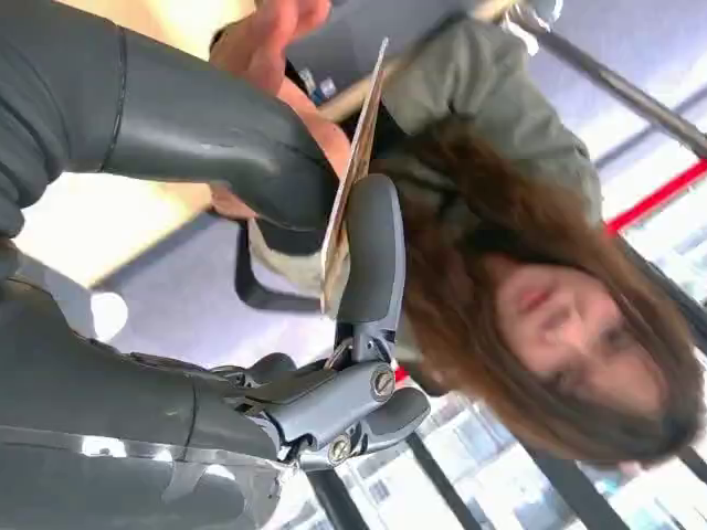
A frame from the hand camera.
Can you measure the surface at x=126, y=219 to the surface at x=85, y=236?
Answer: ~4.8 cm
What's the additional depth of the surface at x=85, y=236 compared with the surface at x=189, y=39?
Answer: ~8.3 cm
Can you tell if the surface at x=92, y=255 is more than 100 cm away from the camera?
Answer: no
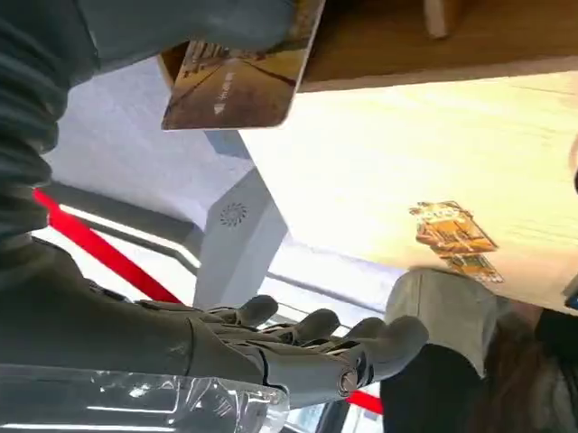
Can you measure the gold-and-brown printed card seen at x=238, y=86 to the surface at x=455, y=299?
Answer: ~42.3 cm
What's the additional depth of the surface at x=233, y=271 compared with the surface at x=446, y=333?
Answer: ~75.1 cm
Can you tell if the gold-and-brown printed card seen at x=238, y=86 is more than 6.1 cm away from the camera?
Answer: yes
